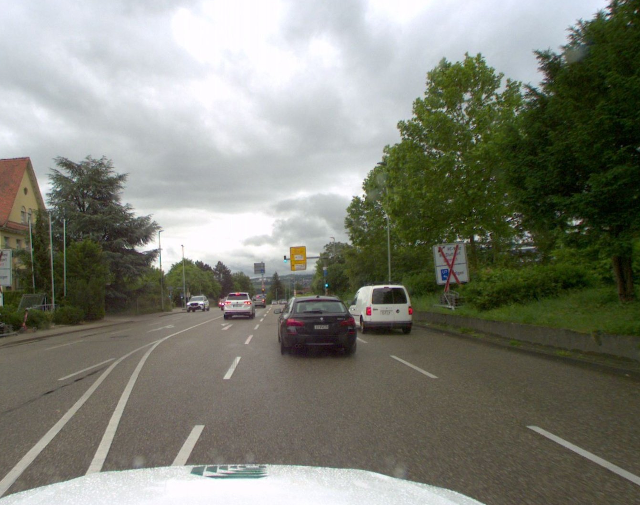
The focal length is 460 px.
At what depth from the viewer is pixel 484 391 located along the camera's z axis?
738 centimetres

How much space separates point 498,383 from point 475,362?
2405 millimetres

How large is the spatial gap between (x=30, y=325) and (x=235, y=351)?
651 inches

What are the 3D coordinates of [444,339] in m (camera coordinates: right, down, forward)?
(3.70, 2.77, 15.63)

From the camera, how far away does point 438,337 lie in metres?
16.2

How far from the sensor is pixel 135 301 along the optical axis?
134 ft

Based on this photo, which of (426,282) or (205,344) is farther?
(426,282)

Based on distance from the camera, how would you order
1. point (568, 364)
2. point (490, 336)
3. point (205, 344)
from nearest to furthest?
1. point (568, 364)
2. point (205, 344)
3. point (490, 336)

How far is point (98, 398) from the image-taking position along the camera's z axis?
20.4 ft

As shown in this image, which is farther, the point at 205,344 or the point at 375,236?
the point at 375,236

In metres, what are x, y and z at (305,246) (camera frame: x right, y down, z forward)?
(-2.50, -0.70, 59.74)

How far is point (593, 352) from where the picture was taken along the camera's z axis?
1108 centimetres

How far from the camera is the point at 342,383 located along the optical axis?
780cm

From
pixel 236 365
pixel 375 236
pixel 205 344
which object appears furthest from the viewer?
pixel 375 236

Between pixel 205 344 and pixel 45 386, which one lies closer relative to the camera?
pixel 45 386

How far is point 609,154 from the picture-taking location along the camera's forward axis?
11.1 metres

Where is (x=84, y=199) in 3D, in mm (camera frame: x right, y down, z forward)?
(-21279, -4860, 38491)

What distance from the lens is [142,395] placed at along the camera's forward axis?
660 cm

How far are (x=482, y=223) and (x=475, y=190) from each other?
203 centimetres

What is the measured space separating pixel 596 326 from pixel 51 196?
44394 millimetres

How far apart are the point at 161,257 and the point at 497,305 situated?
38746 millimetres

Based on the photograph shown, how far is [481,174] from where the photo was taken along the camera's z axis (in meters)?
23.4

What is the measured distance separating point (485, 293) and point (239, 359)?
956 centimetres
